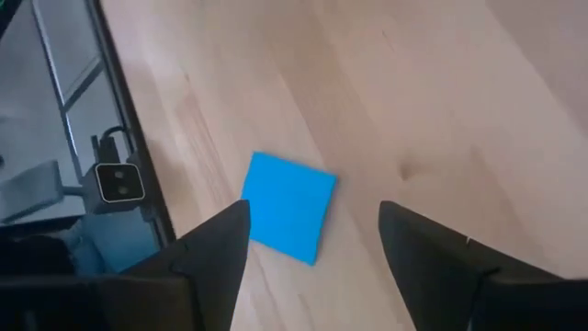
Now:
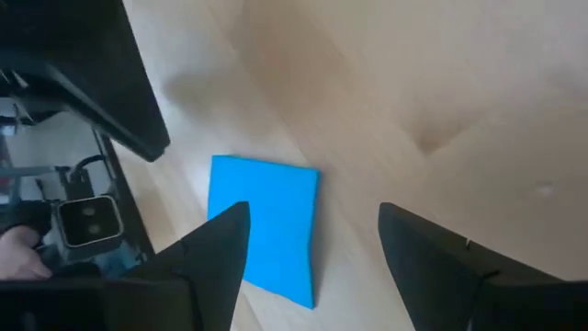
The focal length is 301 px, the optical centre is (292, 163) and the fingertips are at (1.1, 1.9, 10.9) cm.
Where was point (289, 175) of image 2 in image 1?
[312, 175]
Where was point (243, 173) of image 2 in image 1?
[278, 169]
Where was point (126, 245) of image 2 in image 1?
[143, 208]
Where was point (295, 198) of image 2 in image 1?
[317, 191]
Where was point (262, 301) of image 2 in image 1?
[271, 257]
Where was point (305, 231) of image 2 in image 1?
[320, 214]
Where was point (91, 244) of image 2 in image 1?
[120, 202]
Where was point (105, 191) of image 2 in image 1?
[127, 160]
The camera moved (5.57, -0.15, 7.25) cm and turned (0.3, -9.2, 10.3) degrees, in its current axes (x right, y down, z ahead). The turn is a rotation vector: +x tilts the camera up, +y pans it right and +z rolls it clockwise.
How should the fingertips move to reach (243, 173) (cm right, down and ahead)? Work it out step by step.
Match in image 1: (278, 169)
Lens distortion: small
With the camera's turn undone = (278, 169) rotated by (-0.3, 9.2, -10.3) degrees = (328, 169)
Disparity in x = 328 − 243 = 85 px
Pixels from centre = 328 − 292 = 36 px
Depth = (focal length × move right − pixels from centre × move ahead) ÷ disparity = (301 × 5.57 − 36 × 7.25) ÷ 85 = (1676.57 − 261) ÷ 85 = 1415.57 ÷ 85 = 16.7 cm
Right of the camera = (x − centre x) × depth ÷ focal length = (243 − 292) × 16.7 ÷ 301 = -2.7 cm
Down from the camera = (y − centre y) × depth ÷ focal length = (173 − 163) × 16.7 ÷ 301 = 0.6 cm
From the fingertips = (right, down, depth) − fingertips = (-2.7, 0.6, 16.7) − (1.1, 1.9, 10.9) = (-3.8, -1.3, 5.8) cm
Would the fingertips close on that exact spot? no
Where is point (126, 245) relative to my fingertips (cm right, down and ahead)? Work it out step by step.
Match in image 1: (143, 208)
Lens distortion: small
With the camera's turn undone = (143, 208) rotated by (-0.3, 9.2, -10.3) degrees = (209, 227)
Disparity in x = 209 − 126 = 83 px
Pixels from centre = 209 − 292 = -83 px
Depth = (focal length × move right − pixels from centre × move ahead) ÷ disparity = (301 × 5.57 − (-83) × 7.25) ÷ 83 = (1676.57 − (-601.75)) ÷ 83 = 2278.32 ÷ 83 = 27.4 cm
Right of the camera ≈ -15.3 cm
Down from the camera ≈ 7.5 cm
From the fingertips = (right, down, depth) − fingertips = (-15.3, 7.5, 27.4) − (1.1, 1.9, 10.9) = (-16.4, 5.6, 16.5) cm
Would the fingertips close on that exact spot? no
